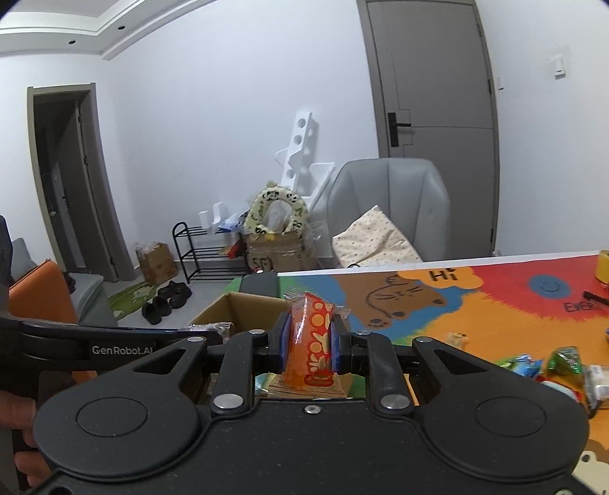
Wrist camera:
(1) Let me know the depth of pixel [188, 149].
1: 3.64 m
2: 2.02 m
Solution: 2
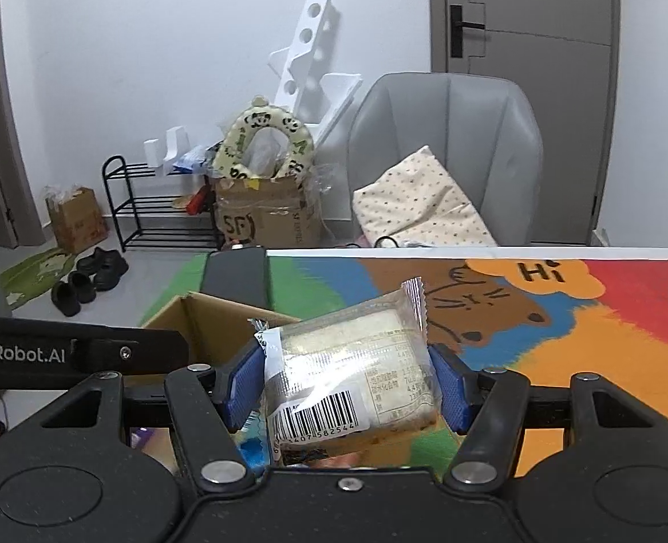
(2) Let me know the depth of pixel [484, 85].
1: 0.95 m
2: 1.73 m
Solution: 1
